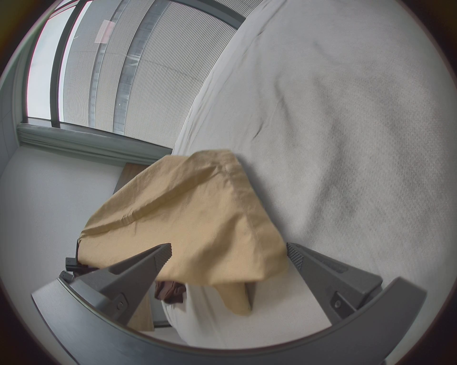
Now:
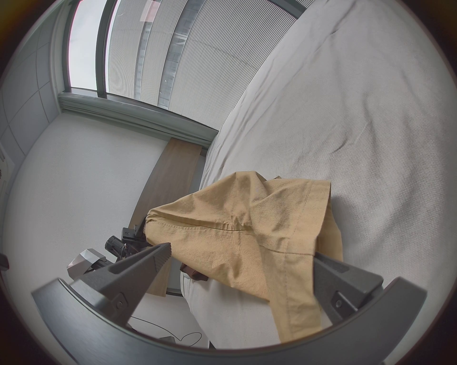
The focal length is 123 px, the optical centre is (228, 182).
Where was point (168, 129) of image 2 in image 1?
[122, 154]
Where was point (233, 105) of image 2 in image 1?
[184, 121]
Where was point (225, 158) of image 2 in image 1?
hidden
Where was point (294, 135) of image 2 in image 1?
[223, 136]
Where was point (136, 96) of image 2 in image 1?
[91, 122]
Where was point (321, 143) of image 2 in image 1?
[243, 134]
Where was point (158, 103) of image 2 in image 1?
[113, 129]
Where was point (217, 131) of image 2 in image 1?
[171, 149]
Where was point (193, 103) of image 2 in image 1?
[144, 124]
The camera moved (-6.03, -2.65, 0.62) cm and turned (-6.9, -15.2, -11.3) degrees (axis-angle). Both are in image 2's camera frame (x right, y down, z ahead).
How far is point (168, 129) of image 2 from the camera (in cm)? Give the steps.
In image 1: (122, 154)
Lens distortion: too large to triangulate
Depth ≈ 121.2 cm
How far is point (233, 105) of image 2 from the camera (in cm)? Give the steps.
In image 1: (184, 121)
Lens distortion: too large to triangulate
Depth ≈ 109.1 cm
